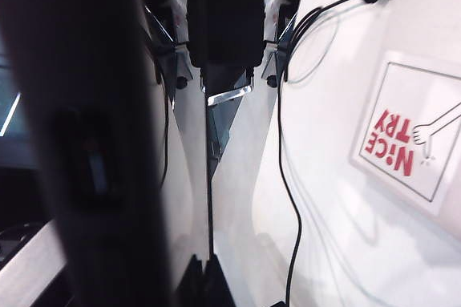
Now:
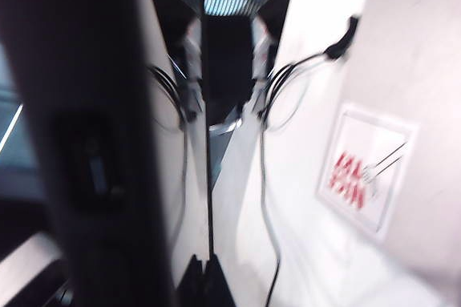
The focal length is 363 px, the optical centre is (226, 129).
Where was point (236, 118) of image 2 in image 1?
[246, 84]
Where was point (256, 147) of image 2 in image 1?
[274, 107]
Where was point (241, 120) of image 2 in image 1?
[251, 85]
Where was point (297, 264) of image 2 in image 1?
[323, 235]
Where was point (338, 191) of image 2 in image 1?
[379, 154]
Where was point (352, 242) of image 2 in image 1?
[393, 212]
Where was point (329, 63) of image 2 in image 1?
[366, 7]
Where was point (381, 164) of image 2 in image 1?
[438, 121]
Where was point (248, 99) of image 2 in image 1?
[259, 63]
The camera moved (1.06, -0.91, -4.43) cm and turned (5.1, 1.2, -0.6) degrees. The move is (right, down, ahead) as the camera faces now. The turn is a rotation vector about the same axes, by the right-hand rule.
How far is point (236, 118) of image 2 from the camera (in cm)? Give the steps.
Same point in image 1: (246, 84)
Lens distortion: small
Without the rotation = (246, 84) rotated by (-5.1, -1.2, 0.6) degrees = (239, 117)
Parallax in x = 239 - 236 = 3 px, too small to triangulate
Depth by eye ~ 168.7 cm
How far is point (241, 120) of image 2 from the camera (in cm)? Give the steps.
Same point in image 1: (251, 85)
Lens distortion: small
Without the rotation = (251, 85) rotated by (-5.1, -1.2, 0.6) degrees = (244, 118)
Parallax in x = 244 - 241 = 3 px, too small to triangulate
Depth by eye ~ 170.1 cm
